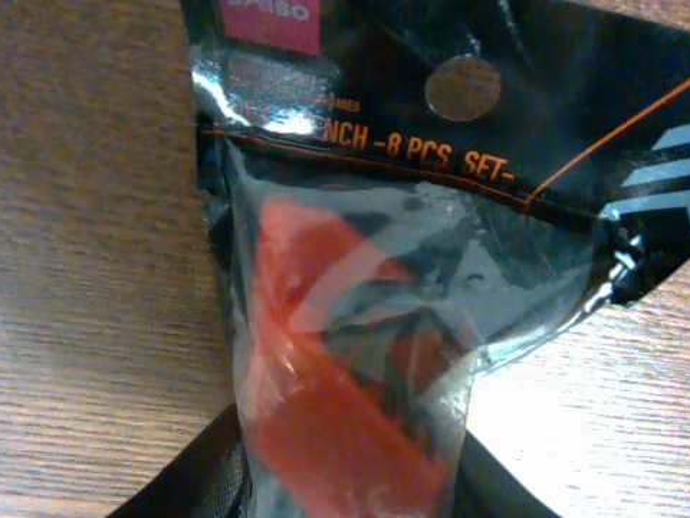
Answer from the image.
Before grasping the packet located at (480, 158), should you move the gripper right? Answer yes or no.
Yes.

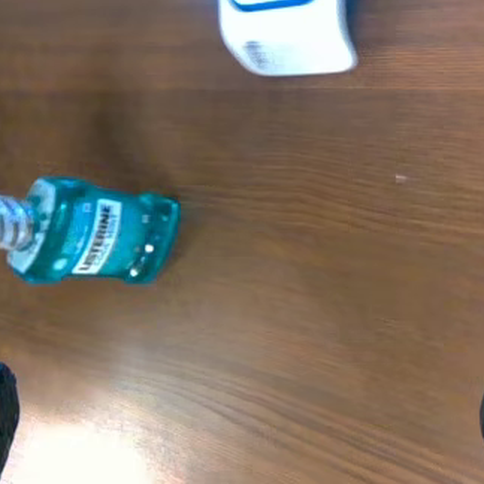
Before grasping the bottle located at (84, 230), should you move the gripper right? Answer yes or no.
No.

